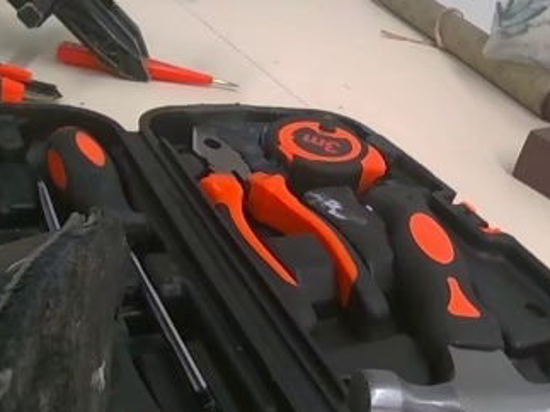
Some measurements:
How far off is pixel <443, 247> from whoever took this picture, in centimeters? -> About 29.0 cm.
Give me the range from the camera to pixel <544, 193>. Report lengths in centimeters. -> Looks like 45.1 cm.
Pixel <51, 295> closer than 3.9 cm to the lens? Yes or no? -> no
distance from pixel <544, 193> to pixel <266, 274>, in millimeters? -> Close to 273 mm.
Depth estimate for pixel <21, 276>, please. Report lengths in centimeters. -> It's roughly 7.0 cm from the lens.
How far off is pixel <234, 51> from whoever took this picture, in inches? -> Maybe 22.2 in.
